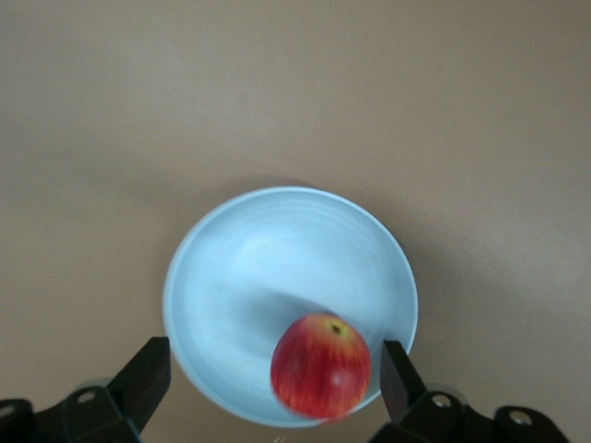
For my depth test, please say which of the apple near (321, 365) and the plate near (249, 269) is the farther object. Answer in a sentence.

For the apple near (321, 365) versus the plate near (249, 269), the deeper object is the plate.

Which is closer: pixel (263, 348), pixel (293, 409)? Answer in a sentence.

Of pixel (263, 348) and pixel (293, 409), the shallower in depth is pixel (293, 409).

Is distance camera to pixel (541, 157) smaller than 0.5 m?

yep

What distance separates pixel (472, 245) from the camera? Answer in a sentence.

Seen from the camera, pixel (472, 245) lies at a depth of 0.297 m.

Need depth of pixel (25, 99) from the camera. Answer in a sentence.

The camera sees pixel (25, 99) at a depth of 0.288 m.

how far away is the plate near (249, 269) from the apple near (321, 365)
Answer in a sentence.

The direct distance between the apple near (321, 365) and the plate near (249, 269) works out to 0.096 m.

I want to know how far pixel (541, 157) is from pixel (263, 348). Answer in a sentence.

From pixel (541, 157) to pixel (263, 348) it is 0.277 m.

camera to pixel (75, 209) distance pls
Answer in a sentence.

The distance between the lens and pixel (75, 209) is 0.301 m.

